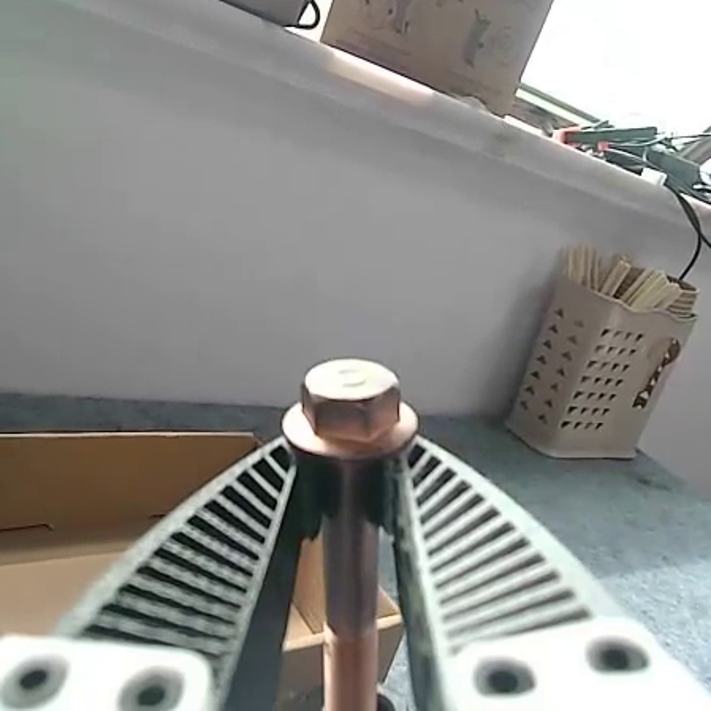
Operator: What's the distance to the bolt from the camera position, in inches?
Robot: 4.6 inches
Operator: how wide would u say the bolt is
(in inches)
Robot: 0.7 inches
